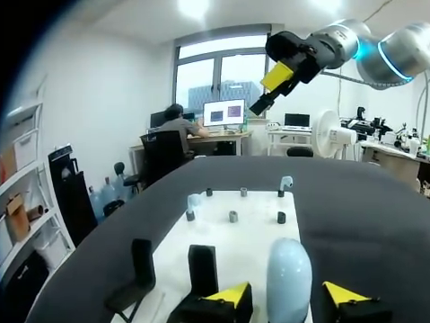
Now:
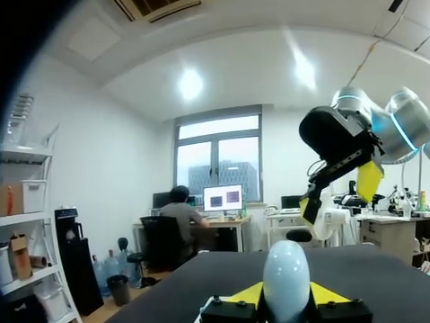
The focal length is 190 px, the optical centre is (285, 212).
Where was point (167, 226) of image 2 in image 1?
[164, 142]
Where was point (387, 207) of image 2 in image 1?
[393, 141]
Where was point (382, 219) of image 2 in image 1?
[388, 150]
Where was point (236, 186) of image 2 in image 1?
[238, 101]
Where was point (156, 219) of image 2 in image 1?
[153, 137]
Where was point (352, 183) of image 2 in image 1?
[361, 109]
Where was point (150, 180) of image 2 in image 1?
[146, 100]
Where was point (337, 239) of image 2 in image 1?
[340, 158]
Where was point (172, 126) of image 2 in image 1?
[172, 47]
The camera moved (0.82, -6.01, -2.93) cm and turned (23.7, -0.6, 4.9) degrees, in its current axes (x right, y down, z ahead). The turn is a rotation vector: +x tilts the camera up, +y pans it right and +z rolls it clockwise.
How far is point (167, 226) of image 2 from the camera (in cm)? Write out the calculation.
Same point in image 1: (164, 142)
Lens distortion: too large to triangulate
Depth by eye ≈ 142.7 cm
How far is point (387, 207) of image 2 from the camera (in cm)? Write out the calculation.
Same point in image 1: (393, 141)
Lens distortion: too large to triangulate
Depth by eye ≈ 214.7 cm
